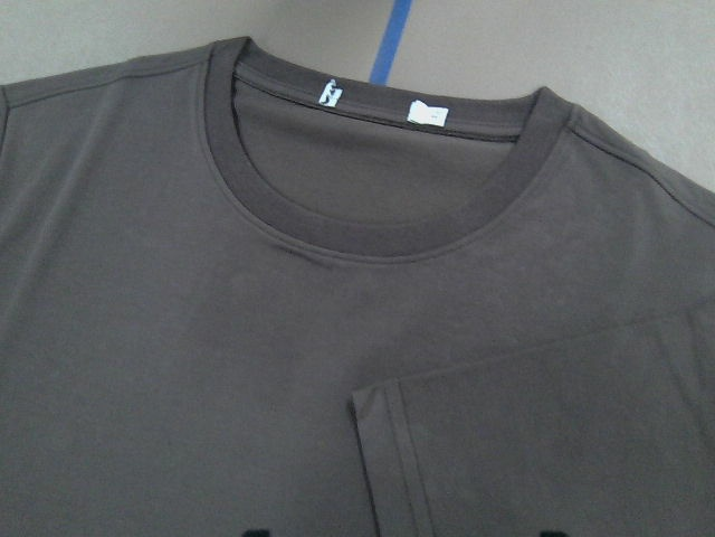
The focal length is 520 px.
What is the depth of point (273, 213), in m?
0.27
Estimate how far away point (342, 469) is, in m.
0.23
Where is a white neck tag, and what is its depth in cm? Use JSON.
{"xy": [422, 114], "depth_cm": 27.5}
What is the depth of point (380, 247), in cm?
25.6
